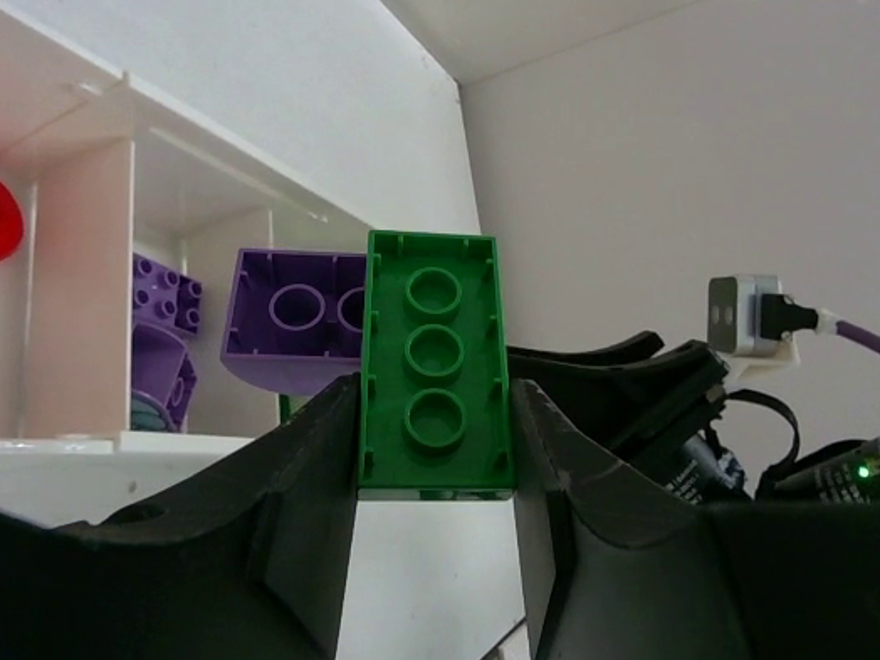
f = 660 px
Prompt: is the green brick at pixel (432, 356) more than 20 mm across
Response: Yes

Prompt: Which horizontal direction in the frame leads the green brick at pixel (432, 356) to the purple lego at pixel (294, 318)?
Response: Left

